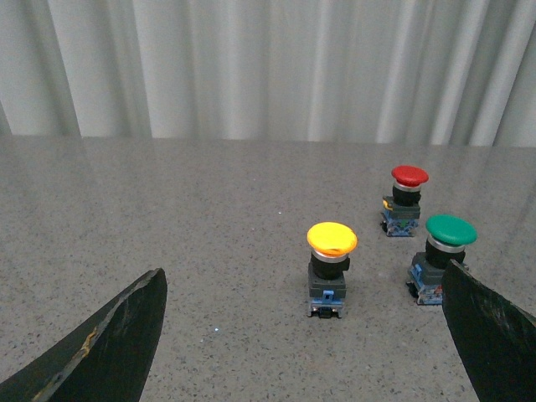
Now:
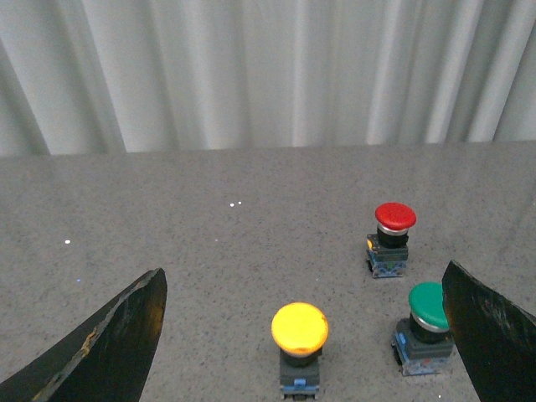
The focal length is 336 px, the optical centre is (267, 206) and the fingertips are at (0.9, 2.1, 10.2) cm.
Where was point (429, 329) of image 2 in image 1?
[445, 250]
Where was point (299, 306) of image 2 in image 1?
[331, 223]
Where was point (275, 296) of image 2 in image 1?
[298, 244]
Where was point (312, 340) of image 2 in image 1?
[344, 244]
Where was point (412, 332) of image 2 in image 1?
[428, 260]
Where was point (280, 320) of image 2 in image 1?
[314, 231]
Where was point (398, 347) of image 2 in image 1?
[413, 280]
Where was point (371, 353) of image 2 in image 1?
[388, 288]
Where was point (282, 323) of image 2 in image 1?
[316, 233]
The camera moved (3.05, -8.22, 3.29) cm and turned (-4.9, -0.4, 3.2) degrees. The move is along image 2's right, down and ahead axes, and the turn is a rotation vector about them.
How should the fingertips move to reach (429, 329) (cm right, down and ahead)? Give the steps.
Match in image 1: (445, 250)
Lens distortion: small
With the camera's turn undone = (445, 250) rotated by (4.9, 0.4, -3.2) degrees = (448, 211)
Shift in y = 211 - 329 = -118 px
Pixels from centre = 211 - 206 = 5 px
Depth = (focal length * move down - pixels from centre * move ahead) / shift = (336 * (-8.22) - 5 * 3.29) / (-118) = (-2761.92 - 16.45) / (-118) = -2778.37 / (-118) = 23.5 cm
Right of the camera ≈ 11.5 cm
Down from the camera ≈ 8.8 cm
Offset = (right, down, depth) - fingertips = (11.5, 8.8, 23.5) - (0.9, 2.1, 10.2) = (10.6, 6.7, 13.3) cm
Between the fingers? no
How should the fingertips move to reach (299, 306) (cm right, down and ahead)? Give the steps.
Match in image 1: (331, 223)
Lens distortion: small
With the camera's turn undone = (331, 223) rotated by (4.9, 0.4, -3.2) degrees = (333, 191)
Shift in y = 191 - 306 = -115 px
Pixels from centre = 191 - 206 = -15 px
Depth = (focal length * move down - pixels from centre * move ahead) / shift = (336 * (-8.22) - (-15) * 3.29) / (-115) = (-2761.92 - (-49.35)) / (-115) = -2712.57 / (-115) = 23.6 cm
Right of the camera = (x - centre x) * depth / focal length = (299 - 267) * 23.6 / 336 = 2.2 cm
Down from the camera = (y - centre y) * depth / focal length = (306 - 206) * 23.6 / 336 = 7.0 cm
Offset = (right, down, depth) - fingertips = (2.2, 7.0, 23.6) - (0.9, 2.1, 10.2) = (1.3, 4.9, 13.4) cm
Between the fingers? no
